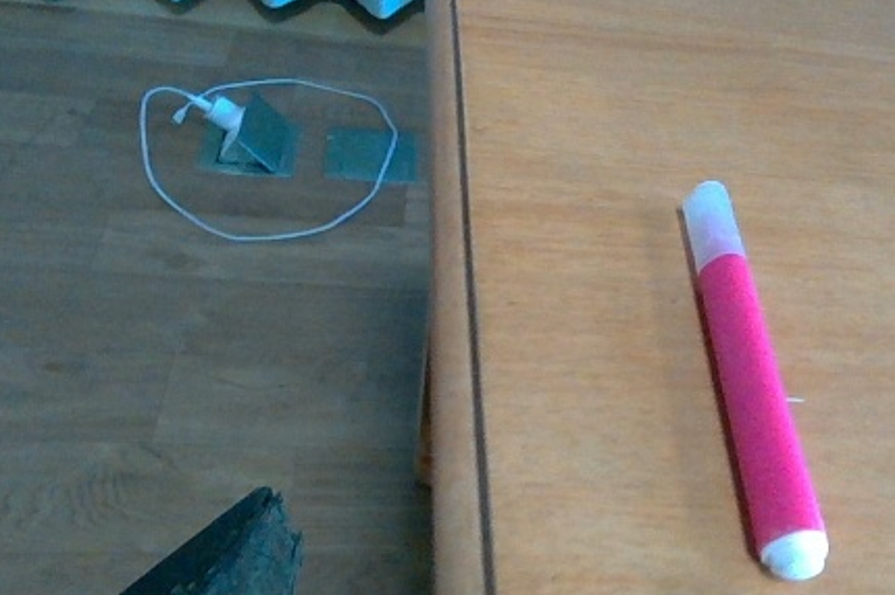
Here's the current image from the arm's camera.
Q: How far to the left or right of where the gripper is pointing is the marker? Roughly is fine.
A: 4cm right
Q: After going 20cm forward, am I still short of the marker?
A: no
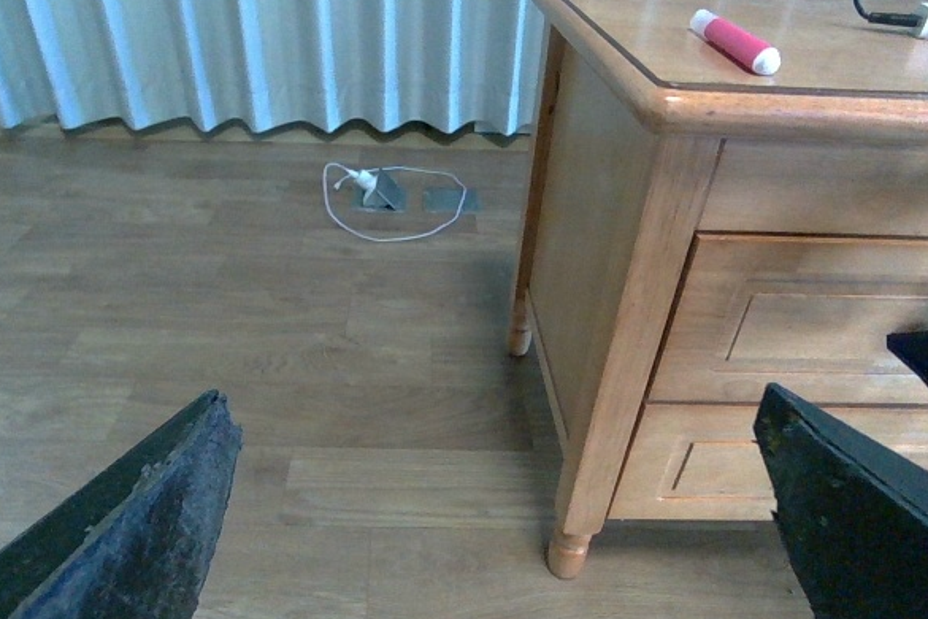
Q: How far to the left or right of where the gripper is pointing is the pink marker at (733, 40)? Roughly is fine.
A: 19cm right
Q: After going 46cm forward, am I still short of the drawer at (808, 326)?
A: no
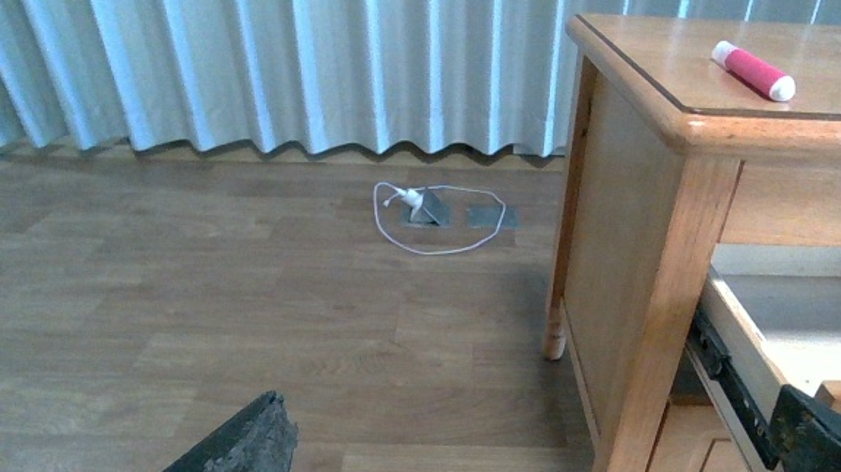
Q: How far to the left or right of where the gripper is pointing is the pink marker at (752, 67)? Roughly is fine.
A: 18cm right
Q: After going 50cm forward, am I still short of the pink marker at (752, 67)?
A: no
